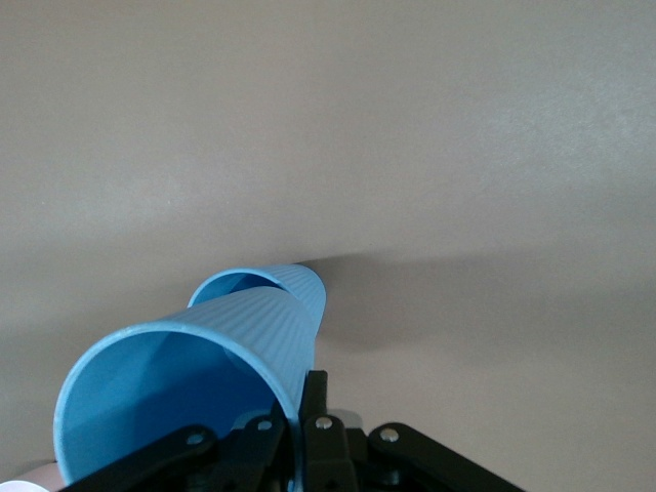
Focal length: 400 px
depth from camera for pixel (544, 36)
Say it as you would aloud.
Answer: Twenty-eight centimetres.
Which lies at a shorter distance from the camera: pixel (139, 382) or pixel (614, 363)?
Answer: Pixel (139, 382).
From this vantage point, how far off is pixel (566, 465)? Say it as you would aloud.
Answer: Thirty-two centimetres.
what's the real distance pixel (614, 363) to pixel (558, 273)
Say it as you would aloud.
Answer: Eight centimetres.
distance camera pixel (558, 273)
Say it as you would aloud.
Answer: Thirty centimetres.
Can you measure pixel (139, 382) to pixel (392, 110)? Say it as you would aloud.
Answer: Twenty-five centimetres.
Compute the norm of the vector from pixel (566, 465) to pixel (544, 36). Say it as you would aloud.
Answer: Thirty-three centimetres.
Guess how far pixel (392, 110) is from the lens. Say it as you would aloud.
Answer: Thirty-one centimetres.
